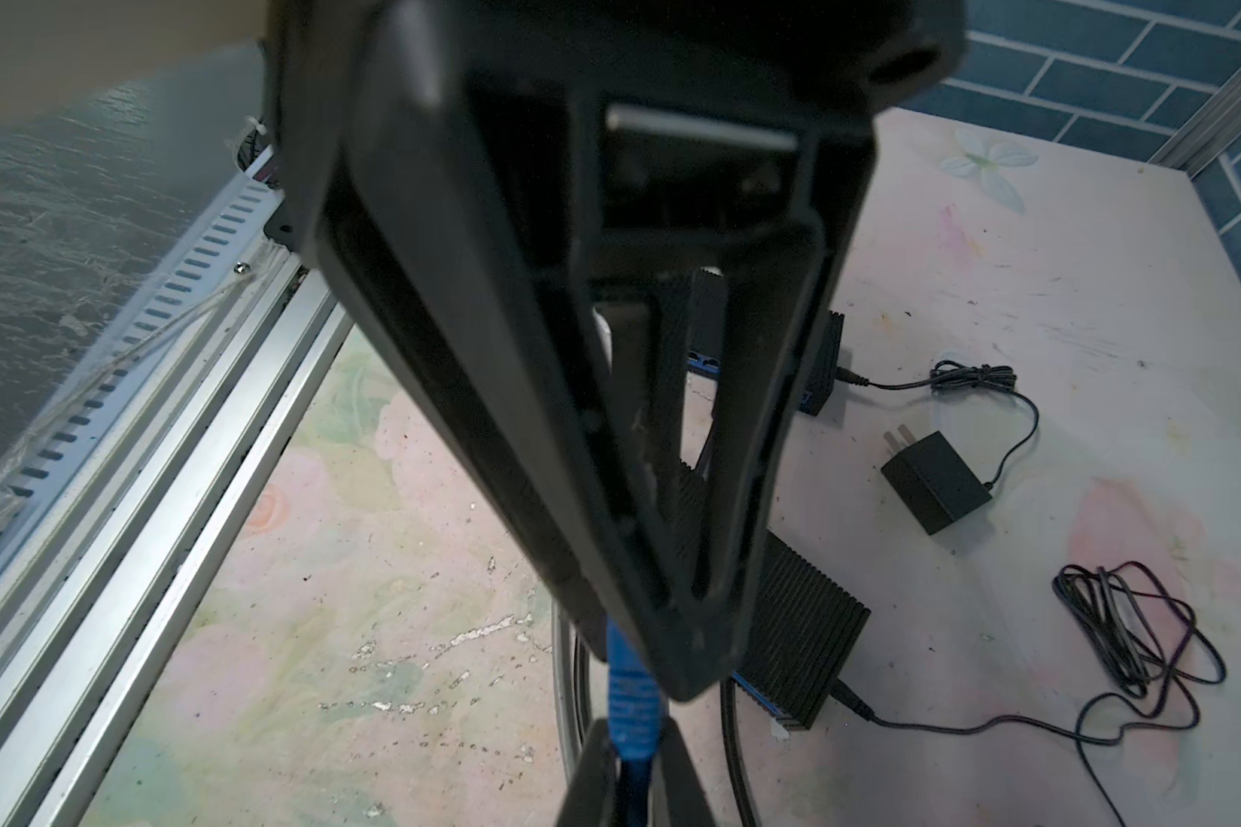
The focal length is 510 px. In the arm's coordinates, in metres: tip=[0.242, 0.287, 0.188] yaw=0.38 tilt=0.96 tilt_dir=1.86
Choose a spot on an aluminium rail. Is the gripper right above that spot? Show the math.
Aluminium rail: pixel (126, 418)
Going straight down, the gripper lands at: (619, 745)
Gap right in the image ≈ -0.271 m
Gap up in the image ≈ 0.162 m
Image right, in the arm's axes = (cos(yaw), sin(yaw)) = (cos(0.38), sin(0.38)) = (0.929, 0.371)
Image up, in the arm's axes = (-sin(yaw), cos(yaw)) = (-0.371, 0.929)
Move = gap right * image right + gap up * image up = -0.271 * (0.929, 0.371) + 0.162 * (-0.371, 0.929) = (-0.312, 0.050) m
Goal = tip + move = (0.242, 0.287) + (-0.312, 0.050) = (-0.070, 0.337) m
Distance to move = sqrt((-0.312)^2 + 0.050^2) = 0.316 m
Lined up (within 0.02 m)? 0.316 >= 0.02, so no
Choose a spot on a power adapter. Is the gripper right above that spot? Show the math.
Power adapter: pixel (938, 482)
Going straight down, the gripper lands at: (619, 745)
Gap right in the image ≈ 0.210 m
Gap up in the image ≈ 0.127 m
Image right, in the arm's axes = (cos(yaw), sin(yaw)) = (cos(0.38), sin(0.38)) = (0.929, 0.371)
Image up, in the arm's axes = (-sin(yaw), cos(yaw)) = (-0.371, 0.929)
Move = gap right * image right + gap up * image up = 0.210 * (0.929, 0.371) + 0.127 * (-0.371, 0.929) = (0.148, 0.196) m
Goal = tip + move = (0.242, 0.287) + (0.148, 0.196) = (0.390, 0.483) m
Distance to move = sqrt(0.148^2 + 0.196^2) = 0.246 m
Lined up (within 0.02 m)? 0.246 >= 0.02, so no
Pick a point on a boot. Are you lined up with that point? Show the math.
Boot: pixel (629, 697)
Going straight down, the gripper lands at: (619, 745)
Gap right in the image ≈ -0.001 m
Gap up in the image ≈ 0.007 m
Image right, in the arm's axes = (cos(yaw), sin(yaw)) = (cos(0.38), sin(0.38)) = (0.929, 0.371)
Image up, in the arm's axes = (-sin(yaw), cos(yaw)) = (-0.371, 0.929)
Move = gap right * image right + gap up * image up = -0.001 * (0.929, 0.371) + 0.007 * (-0.371, 0.929) = (-0.004, 0.006) m
Goal = tip + move = (0.242, 0.287) + (-0.004, 0.006) = (0.238, 0.293) m
Distance to move = sqrt((-0.004)^2 + 0.006^2) = 0.007 m
Lined up (within 0.02 m)? 0.007 < 0.02, so yes
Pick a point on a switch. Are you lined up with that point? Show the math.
Switch: pixel (804, 630)
Going straight down, the gripper lands at: (619, 745)
Gap right in the image ≈ 0.110 m
Gap up in the image ≈ 0.046 m
Image right, in the arm's axes = (cos(yaw), sin(yaw)) = (cos(0.38), sin(0.38)) = (0.929, 0.371)
Image up, in the arm's axes = (-sin(yaw), cos(yaw)) = (-0.371, 0.929)
Move = gap right * image right + gap up * image up = 0.110 * (0.929, 0.371) + 0.046 * (-0.371, 0.929) = (0.085, 0.084) m
Goal = tip + move = (0.242, 0.287) + (0.085, 0.084) = (0.327, 0.371) m
Distance to move = sqrt(0.085^2 + 0.084^2) = 0.120 m
Lined up (within 0.02 m)? 0.120 >= 0.02, so no
